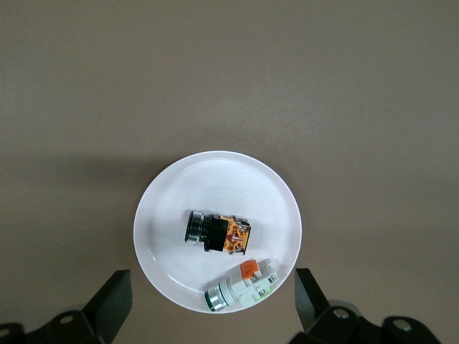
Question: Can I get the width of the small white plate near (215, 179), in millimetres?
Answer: 187 millimetres

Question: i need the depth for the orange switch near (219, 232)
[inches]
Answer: 11.4 inches

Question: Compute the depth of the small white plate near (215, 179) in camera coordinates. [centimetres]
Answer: 31.1 centimetres

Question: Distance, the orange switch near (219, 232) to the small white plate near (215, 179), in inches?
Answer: 2.3 inches

